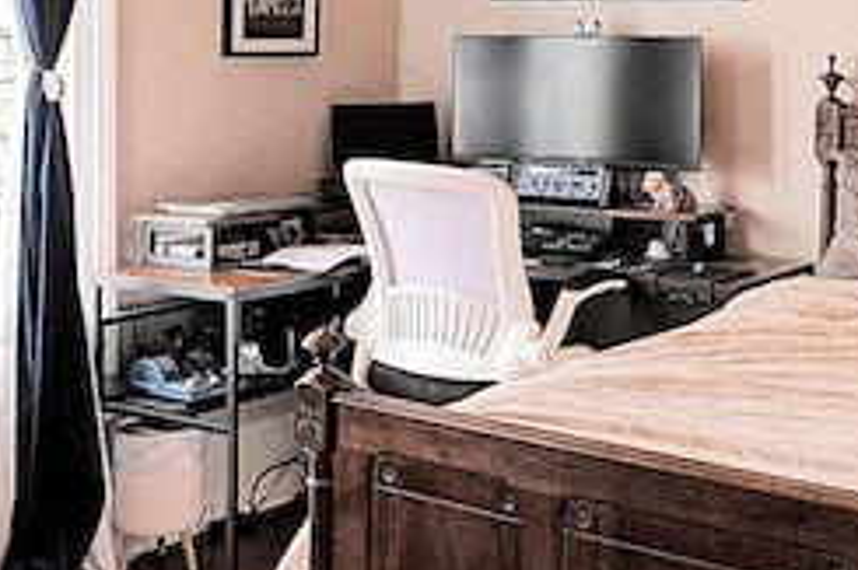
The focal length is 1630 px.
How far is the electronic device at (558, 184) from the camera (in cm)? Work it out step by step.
Edge pixels: (515, 181), (613, 186)
Physical size ≈ 28.7 cm
Size in the image = √((613 − 515)² + (186 − 181)²) = 98 px
Depth = focal length × physical size / size in the image = 1630 × 28.7 / 98 = 477.4 cm
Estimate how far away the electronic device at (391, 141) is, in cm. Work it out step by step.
Edge pixels: (329, 143), (439, 128)
Physical size ≈ 34.7 cm
Size in the image = √((439 − 329)² + (143 − 128)²) = 111 px
Depth = focal length × physical size / size in the image = 1630 × 34.7 / 111 = 509.6 cm
